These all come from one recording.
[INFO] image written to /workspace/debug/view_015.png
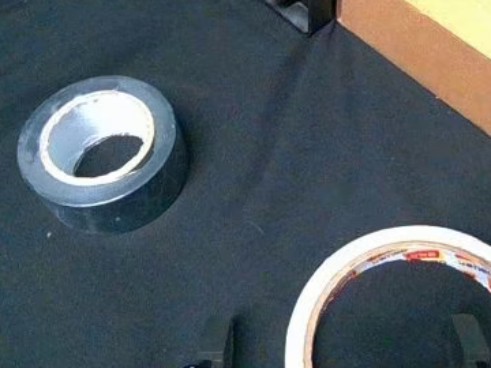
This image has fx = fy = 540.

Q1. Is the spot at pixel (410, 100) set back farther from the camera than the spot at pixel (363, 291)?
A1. Yes

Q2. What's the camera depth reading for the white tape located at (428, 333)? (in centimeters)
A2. 17.9 cm

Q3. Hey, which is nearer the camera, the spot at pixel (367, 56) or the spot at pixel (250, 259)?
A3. The spot at pixel (250, 259)

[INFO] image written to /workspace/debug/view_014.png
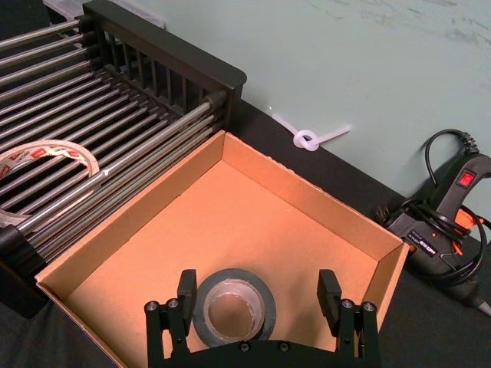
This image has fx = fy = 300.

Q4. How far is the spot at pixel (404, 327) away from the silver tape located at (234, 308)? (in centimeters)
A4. 14.2 cm

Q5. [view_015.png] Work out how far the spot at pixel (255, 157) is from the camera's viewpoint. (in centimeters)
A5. 22.4 cm

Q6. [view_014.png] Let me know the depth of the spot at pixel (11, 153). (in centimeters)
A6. 26.6 cm

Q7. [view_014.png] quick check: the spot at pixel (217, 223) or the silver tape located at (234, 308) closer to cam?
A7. The silver tape located at (234, 308)

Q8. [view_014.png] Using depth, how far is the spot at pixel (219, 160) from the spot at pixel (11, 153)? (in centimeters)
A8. 18.9 cm

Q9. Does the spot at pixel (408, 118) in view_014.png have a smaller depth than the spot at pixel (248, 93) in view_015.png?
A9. No

